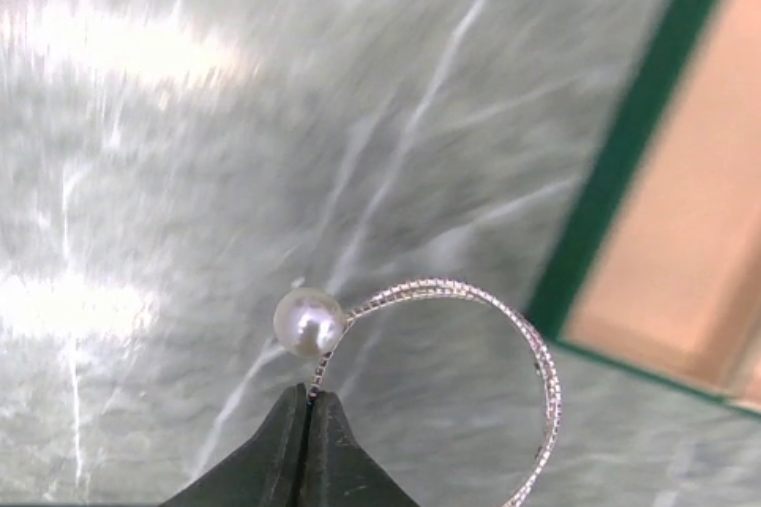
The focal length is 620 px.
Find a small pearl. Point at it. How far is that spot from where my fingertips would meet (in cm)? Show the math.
Where the fingertips would meet: at (314, 403), depth ≈ 14.9 cm
Small pearl: at (307, 324), depth ≈ 13.0 cm
Forward = object depth − fingertip depth = 13.0 − 14.9 = -1.9 cm
Right of the fingertips ≈ -0.1 cm
Down from the fingertips ≈ -1.9 cm
Total distance = √(forward² + right² + down²) = √((-1.9)² + (-0.1)² + (-1.9)²) = 2.7 cm
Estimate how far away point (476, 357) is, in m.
0.205
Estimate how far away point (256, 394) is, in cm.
19.8
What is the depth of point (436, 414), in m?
0.209
